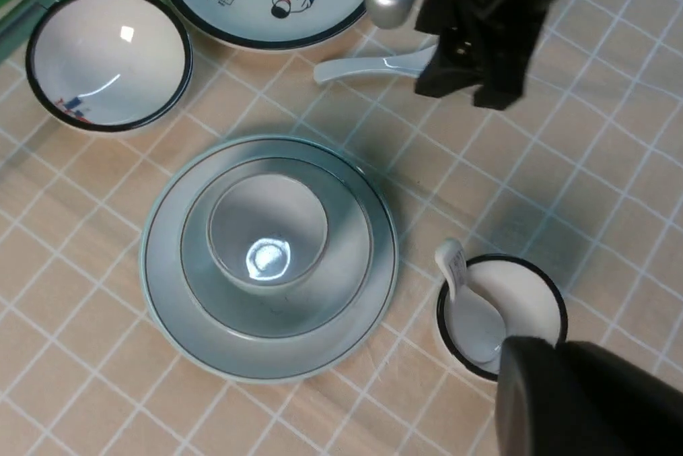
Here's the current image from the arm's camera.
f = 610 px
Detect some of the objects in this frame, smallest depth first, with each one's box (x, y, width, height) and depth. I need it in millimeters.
white cup: [433, 254, 134, 128], 385 mm
white spoon: [434, 238, 71, 126], 405 mm
grey plate: [140, 136, 258, 247], 408 mm
grey plate: [180, 158, 193, 180], 420 mm
white spoon: [314, 45, 122, 39], 494 mm

